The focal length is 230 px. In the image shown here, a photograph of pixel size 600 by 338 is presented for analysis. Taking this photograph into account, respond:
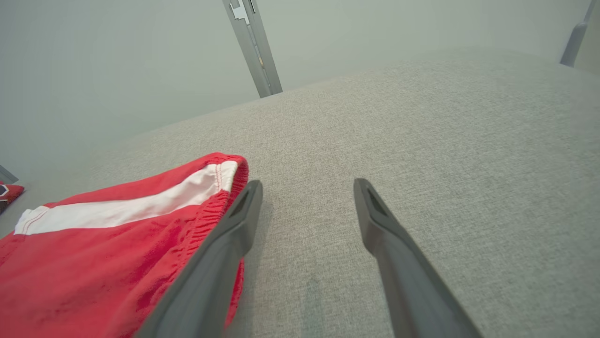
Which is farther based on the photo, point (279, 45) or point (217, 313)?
point (279, 45)

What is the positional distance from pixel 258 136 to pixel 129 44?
580 mm

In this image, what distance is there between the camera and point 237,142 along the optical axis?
292 millimetres

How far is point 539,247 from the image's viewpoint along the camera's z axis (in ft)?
0.44

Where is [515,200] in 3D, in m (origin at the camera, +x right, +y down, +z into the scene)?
(0.151, 0.023, 0.157)

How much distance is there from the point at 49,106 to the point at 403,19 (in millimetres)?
1070

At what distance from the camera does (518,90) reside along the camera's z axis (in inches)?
9.78

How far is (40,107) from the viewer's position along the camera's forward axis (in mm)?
664

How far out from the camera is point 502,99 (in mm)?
242

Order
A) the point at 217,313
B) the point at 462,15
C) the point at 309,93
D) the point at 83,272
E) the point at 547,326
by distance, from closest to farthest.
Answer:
the point at 217,313
the point at 547,326
the point at 83,272
the point at 309,93
the point at 462,15

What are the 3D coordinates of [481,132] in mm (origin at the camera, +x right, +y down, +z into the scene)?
(168, -33, 211)

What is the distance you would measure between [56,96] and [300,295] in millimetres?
927

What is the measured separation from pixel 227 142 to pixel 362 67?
21.67 inches

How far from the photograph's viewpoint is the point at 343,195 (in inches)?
7.57

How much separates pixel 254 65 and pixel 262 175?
0.53 metres

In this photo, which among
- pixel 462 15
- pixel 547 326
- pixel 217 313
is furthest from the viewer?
pixel 462 15

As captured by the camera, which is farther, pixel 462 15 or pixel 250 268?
pixel 462 15

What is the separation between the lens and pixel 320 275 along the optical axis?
0.15 metres

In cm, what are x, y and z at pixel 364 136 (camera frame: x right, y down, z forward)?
(6.8, -3.3, 24.4)

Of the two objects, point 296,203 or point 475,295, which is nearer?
point 475,295

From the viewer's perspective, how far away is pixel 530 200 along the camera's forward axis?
0.15m

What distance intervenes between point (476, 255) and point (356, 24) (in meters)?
0.66

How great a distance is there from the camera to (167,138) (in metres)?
0.36
